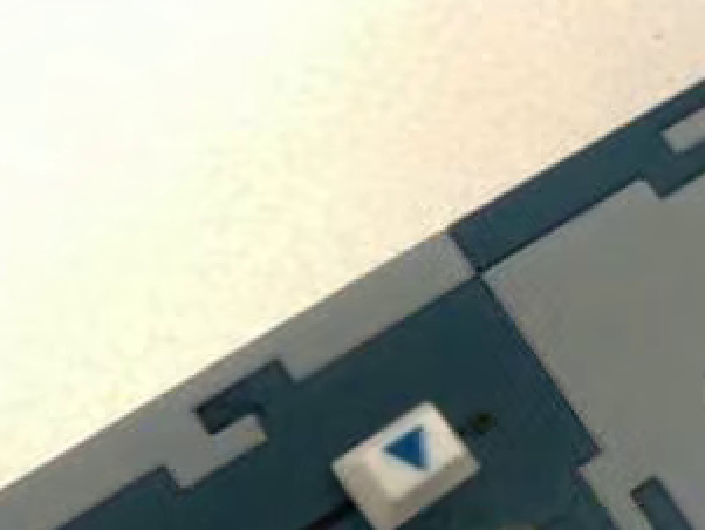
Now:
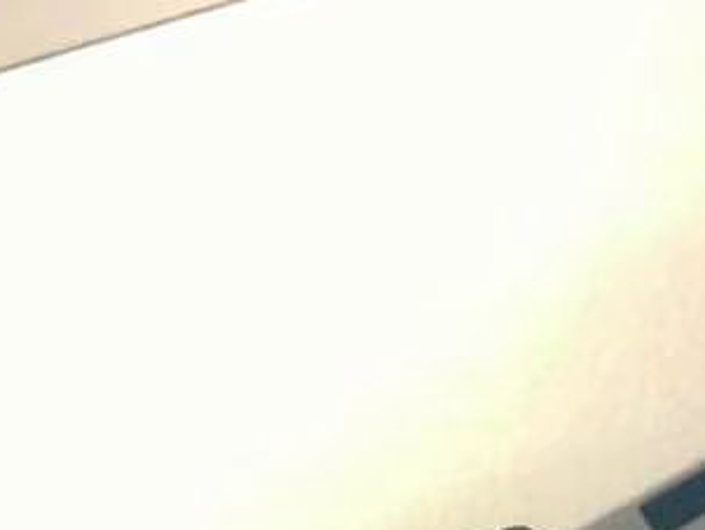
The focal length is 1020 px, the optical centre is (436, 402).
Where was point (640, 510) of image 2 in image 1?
[452, 234]
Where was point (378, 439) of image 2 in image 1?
[137, 190]
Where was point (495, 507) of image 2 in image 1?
[303, 273]
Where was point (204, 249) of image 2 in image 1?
out of view
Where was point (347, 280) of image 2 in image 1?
out of view
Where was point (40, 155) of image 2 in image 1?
out of view
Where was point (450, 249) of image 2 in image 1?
out of view
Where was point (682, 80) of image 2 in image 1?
out of view
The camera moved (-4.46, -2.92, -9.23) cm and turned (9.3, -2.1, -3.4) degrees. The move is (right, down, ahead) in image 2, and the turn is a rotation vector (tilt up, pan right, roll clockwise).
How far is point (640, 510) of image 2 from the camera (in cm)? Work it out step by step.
In image 1: (452, 234)
Lens distortion: small
With the camera's turn undone = (452, 234) rotated by (-9.3, 2.1, 3.4) degrees = (494, 403)
Disparity in x = 494 - 640 = -146 px
Pixels from centre = 494 - 436 = 58 px
Depth = (focal length * move right - pixels from centre * move ahead) / disparity = (1020 * (-4.46) - 58 * (-9.23)) / (-146) = (-4549.2 - (-535.34)) / (-146) = -4013.86 / (-146) = 27.5 cm
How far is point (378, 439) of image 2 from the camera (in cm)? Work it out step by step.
In image 1: (137, 190)
Lens distortion: small
With the camera's turn undone = (137, 190) rotated by (-9.3, 2.1, 3.4) degrees = (191, 344)
Disparity in x = 191 - 378 = -187 px
Pixels from centre = 191 - 436 = -245 px
Depth = (focal length * move right - pixels from centre * move ahead) / disparity = (1020 * (-4.46) - (-245) * (-9.23)) / (-187) = (-4549.2 - 2261.35) / (-187) = -6810.55 / (-187) = 36.4 cm
